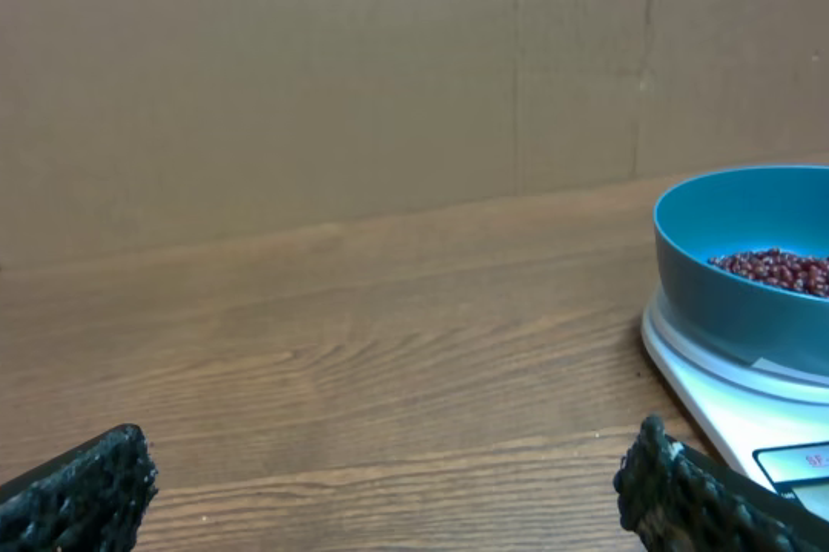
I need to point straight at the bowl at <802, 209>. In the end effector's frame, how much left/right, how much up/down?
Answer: right 27.4 centimeters / down 3.3 centimeters
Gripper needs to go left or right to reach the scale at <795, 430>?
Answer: right
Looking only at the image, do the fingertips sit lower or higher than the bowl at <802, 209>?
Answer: lower
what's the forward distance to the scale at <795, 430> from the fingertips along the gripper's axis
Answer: 12.3 centimeters
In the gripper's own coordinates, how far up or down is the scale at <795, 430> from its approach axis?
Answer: down 11.0 centimeters
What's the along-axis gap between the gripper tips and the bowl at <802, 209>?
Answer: 25.0 centimeters
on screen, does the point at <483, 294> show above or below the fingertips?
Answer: above
